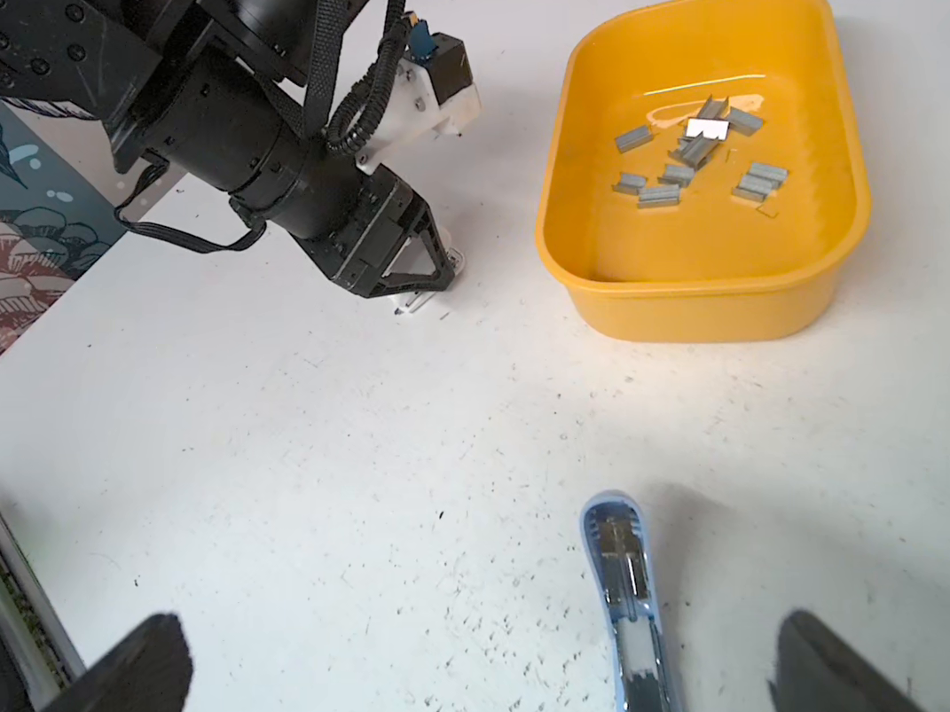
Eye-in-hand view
<question>Which border of the image, left or right, is farther from the yellow tray seen at (x=692, y=316)?</question>
<answer>left</answer>
<question>To move the yellow tray seen at (x=692, y=316) farther from the middle of the picture, which way would it have to go, left or right?</question>
<answer>right</answer>
<question>Is the pixel column number of the blue stapler seen at (x=640, y=651) higher than that of the image's centre column?</question>
<answer>yes</answer>
